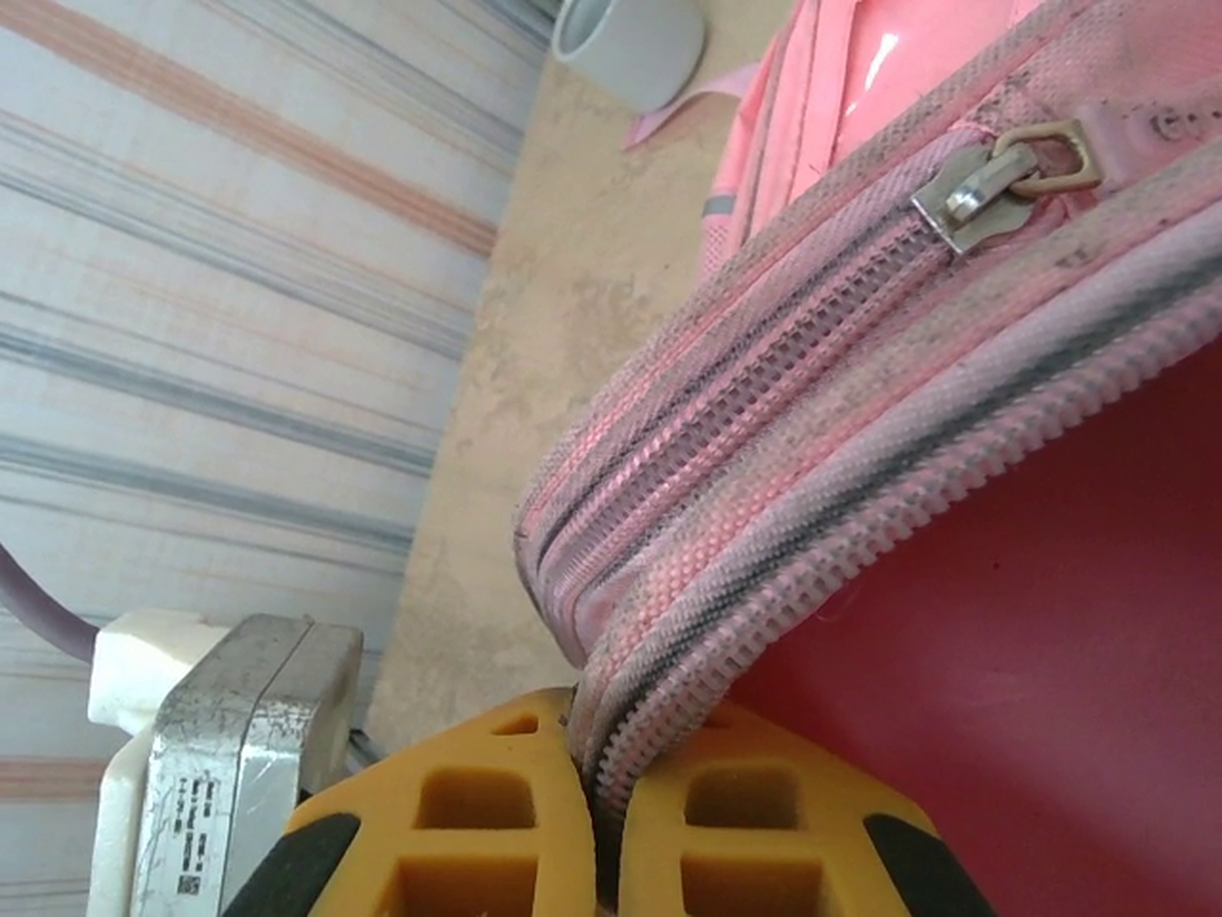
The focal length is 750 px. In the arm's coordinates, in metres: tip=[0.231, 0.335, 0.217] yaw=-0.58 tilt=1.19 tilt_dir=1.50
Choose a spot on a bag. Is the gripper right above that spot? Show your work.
Bag: at (1007, 262)
Going straight down, the gripper lands at: (849, 751)
Error right in the image ≈ 0.059 m
Error up in the image ≈ 0.033 m
Image right, in the arm's axes = (cos(yaw), sin(yaw)) = (cos(-0.58), sin(-0.58)) = (0.836, -0.548)
Image up, in the arm's axes = (-sin(yaw), cos(yaw)) = (0.548, 0.836)
Move = error right × image right + error up × image up = 0.059 × (0.836, -0.548) + 0.033 × (0.548, 0.836) = (0.067, -0.005) m
Target = tip + move = (0.231, 0.335) + (0.067, -0.005) = (0.298, 0.330) m
Length of the move = √(0.067² + (-0.005)²) = 0.067 m
Lined up (within 0.02 m)? 0.067 ≥ 0.02, so no
